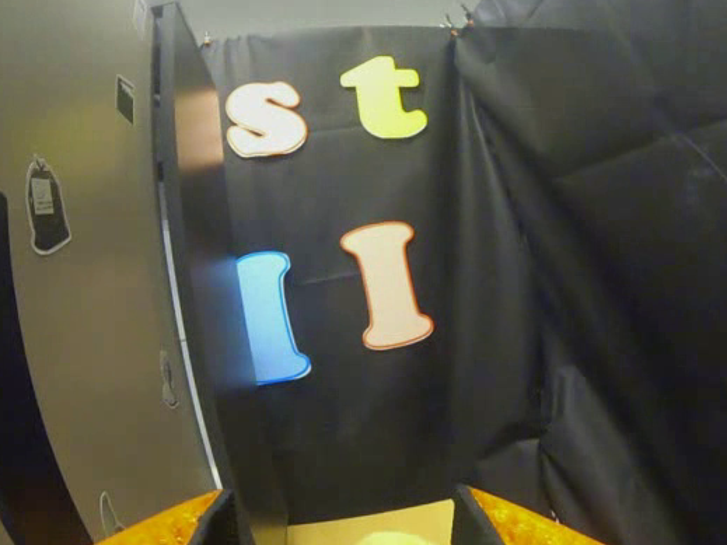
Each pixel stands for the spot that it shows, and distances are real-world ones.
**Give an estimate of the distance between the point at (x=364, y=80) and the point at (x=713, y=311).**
I get 36.9 inches.

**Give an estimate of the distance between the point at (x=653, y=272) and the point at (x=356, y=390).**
I get 26.1 inches.

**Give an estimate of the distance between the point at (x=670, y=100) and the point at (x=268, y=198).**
I get 31.1 inches.

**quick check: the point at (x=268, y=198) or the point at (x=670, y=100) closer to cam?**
The point at (x=670, y=100), I think.

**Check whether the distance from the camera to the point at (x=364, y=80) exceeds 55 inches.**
no

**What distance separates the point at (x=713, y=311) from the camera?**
The point at (x=713, y=311) sits about 17.3 inches away.

